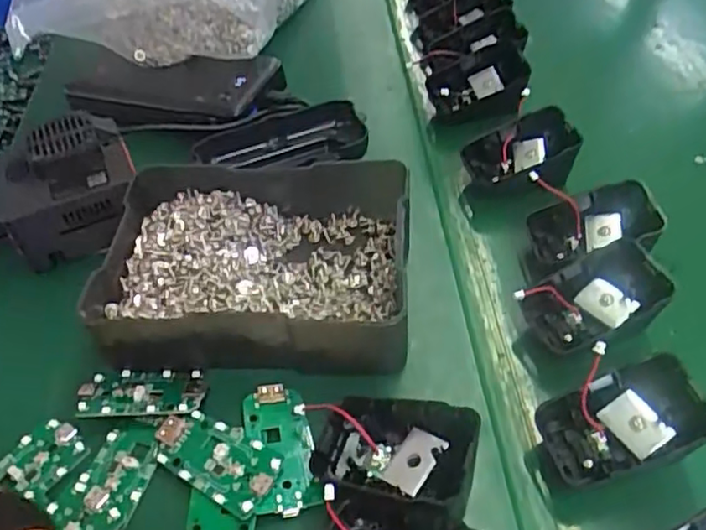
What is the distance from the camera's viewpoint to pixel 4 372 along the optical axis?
0.455 metres

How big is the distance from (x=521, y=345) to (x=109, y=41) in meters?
0.347

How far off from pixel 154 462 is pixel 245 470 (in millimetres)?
47

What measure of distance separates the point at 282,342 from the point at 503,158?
0.198 m

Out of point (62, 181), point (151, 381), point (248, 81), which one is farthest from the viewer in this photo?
point (248, 81)

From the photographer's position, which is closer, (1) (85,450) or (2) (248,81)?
(1) (85,450)

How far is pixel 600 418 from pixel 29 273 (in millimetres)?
333

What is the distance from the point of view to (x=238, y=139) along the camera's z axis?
1.423 feet

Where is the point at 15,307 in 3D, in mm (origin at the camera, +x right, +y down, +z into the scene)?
(-216, 27, 423)

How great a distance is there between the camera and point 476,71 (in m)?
0.488

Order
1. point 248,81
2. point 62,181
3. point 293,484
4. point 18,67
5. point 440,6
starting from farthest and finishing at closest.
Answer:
point 18,67, point 440,6, point 248,81, point 62,181, point 293,484

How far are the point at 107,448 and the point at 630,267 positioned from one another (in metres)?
0.279

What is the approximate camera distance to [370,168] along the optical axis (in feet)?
1.248

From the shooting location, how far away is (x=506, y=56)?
479 mm

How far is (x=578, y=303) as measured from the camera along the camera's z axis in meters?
0.350

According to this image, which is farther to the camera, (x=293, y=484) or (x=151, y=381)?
(x=151, y=381)

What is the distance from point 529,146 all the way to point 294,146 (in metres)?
0.157

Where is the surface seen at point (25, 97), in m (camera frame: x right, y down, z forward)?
(-0.394, -0.201, 0.796)

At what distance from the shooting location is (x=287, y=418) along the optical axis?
12.62 inches

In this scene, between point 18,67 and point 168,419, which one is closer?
point 168,419

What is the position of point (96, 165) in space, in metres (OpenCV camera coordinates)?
(-0.149, -0.057, 0.382)

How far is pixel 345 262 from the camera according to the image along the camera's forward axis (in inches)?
14.86

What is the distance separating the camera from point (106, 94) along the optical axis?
1.575 ft
